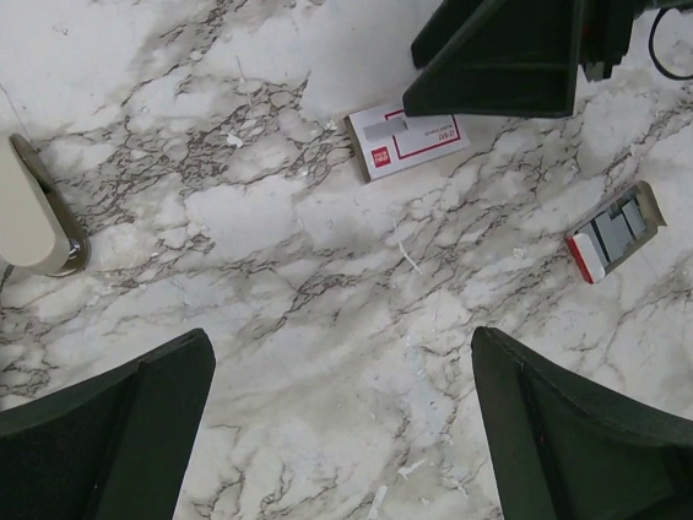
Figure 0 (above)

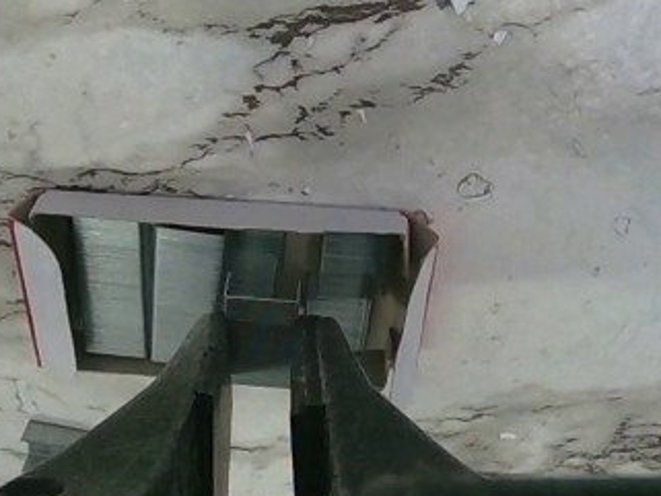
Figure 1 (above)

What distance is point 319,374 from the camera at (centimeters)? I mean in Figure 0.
Point 319,374 appears at a camera distance of 27.9 centimetres.
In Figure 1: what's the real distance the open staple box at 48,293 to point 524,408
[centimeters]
Measured in 3D, the distance from the open staple box at 48,293 to point 524,408 is 10.3 centimetres.
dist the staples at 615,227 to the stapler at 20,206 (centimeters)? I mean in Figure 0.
The straight-line distance between the staples at 615,227 and the stapler at 20,206 is 34.6 centimetres.
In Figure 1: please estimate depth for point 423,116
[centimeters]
The camera is separated from point 423,116 by 13.5 centimetres.
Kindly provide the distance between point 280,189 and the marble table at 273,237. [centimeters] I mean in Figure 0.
Going straight from point 280,189 to the marble table at 273,237 covers 2.7 centimetres.
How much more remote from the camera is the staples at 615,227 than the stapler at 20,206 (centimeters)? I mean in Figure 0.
Relative to the camera, the staples at 615,227 is deeper than the stapler at 20,206 by 12.7 centimetres.
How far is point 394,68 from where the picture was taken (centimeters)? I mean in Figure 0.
Point 394,68 has a depth from the camera of 28.8 centimetres.
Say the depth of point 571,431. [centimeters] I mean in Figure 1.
Relative to the camera, point 571,431 sits at a depth of 18.4 centimetres.
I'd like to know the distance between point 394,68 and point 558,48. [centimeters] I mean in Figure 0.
Going straight from point 394,68 to point 558,48 covers 10.5 centimetres.
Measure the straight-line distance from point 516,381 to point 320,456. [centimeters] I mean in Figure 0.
From point 516,381 to point 320,456 it is 20.3 centimetres.
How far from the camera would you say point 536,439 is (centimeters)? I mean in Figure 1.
From where the picture was taken, point 536,439 is about 18.5 centimetres away.
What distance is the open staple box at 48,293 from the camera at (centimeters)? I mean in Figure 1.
From the lens, the open staple box at 48,293 is about 14.6 centimetres away.
